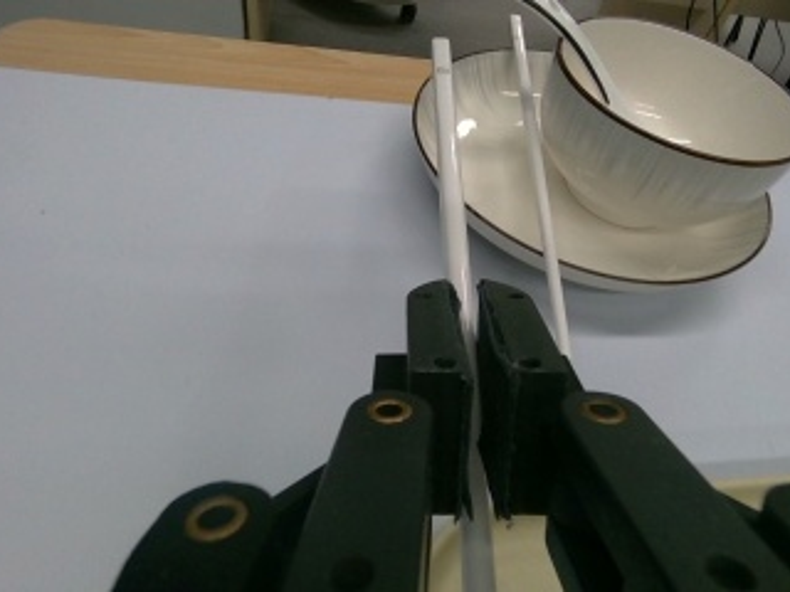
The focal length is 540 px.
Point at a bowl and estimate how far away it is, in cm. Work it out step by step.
Pixel: (665, 166)
Endpoints: (544, 93), (783, 173)
Apparent size = √((783 − 544)² + (173 − 93)²) = 252 px
Actual size ≈ 9.9 cm
Depth = focal length × actual size ÷ apparent size = 540 × 9.9 ÷ 252 = 21.2 cm
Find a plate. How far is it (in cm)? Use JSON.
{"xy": [615, 257], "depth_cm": 25.1}
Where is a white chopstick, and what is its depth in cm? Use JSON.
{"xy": [477, 536], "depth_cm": 9.0}
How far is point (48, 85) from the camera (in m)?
0.276
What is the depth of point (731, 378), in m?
0.226
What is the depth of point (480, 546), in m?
0.089
